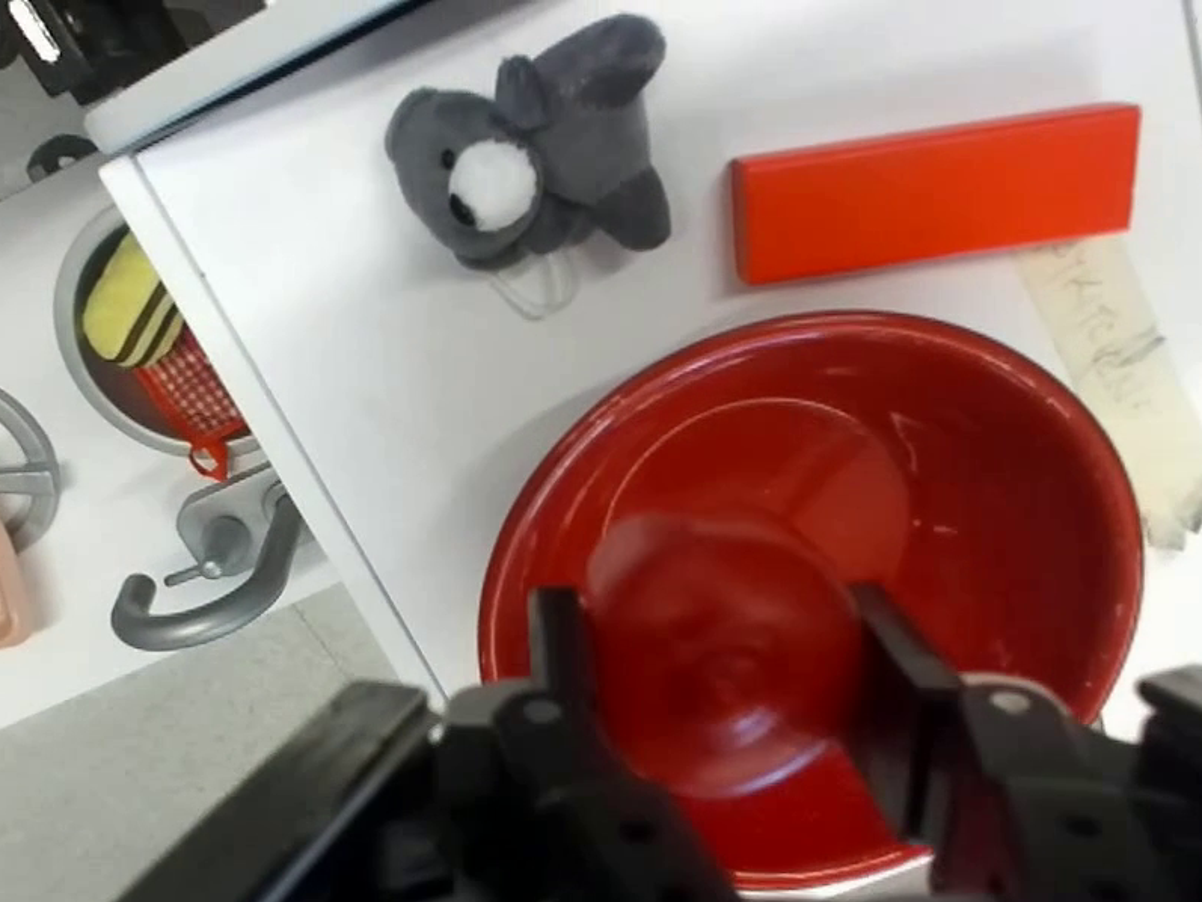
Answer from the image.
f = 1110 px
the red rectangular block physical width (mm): 29
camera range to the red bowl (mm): 295
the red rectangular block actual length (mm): 93
